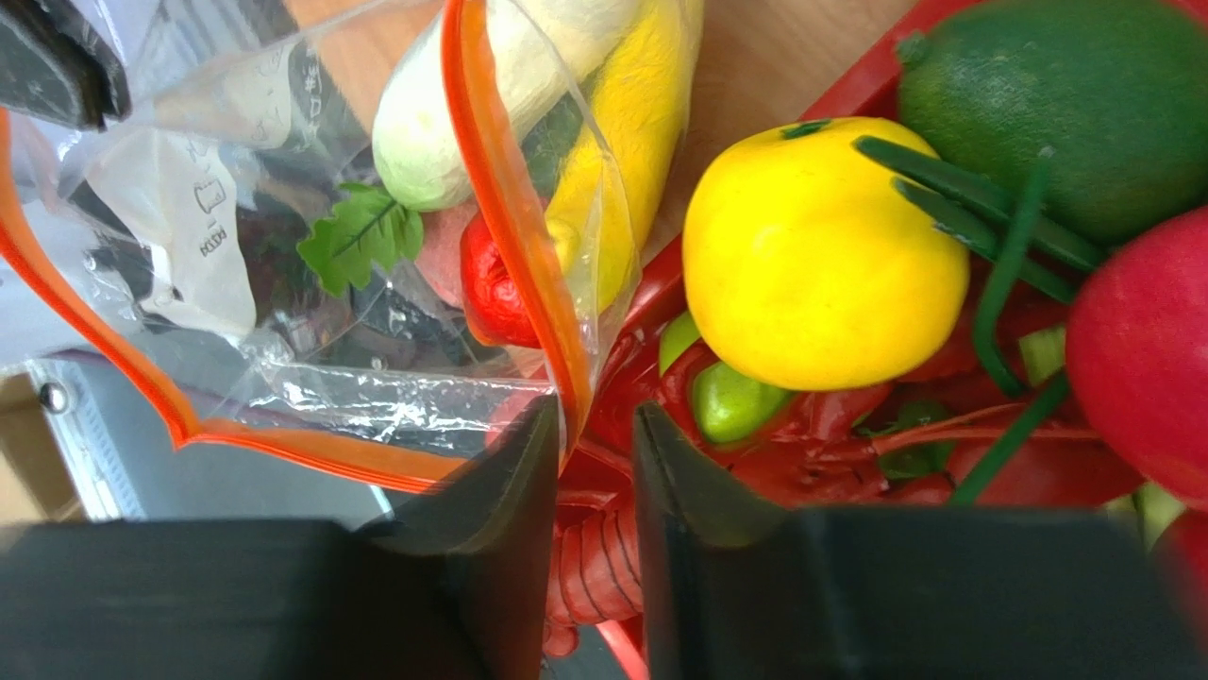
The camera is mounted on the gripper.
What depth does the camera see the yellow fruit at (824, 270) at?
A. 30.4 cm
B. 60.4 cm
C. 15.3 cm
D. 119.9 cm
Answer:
C
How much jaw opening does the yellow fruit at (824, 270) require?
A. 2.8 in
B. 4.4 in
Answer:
A
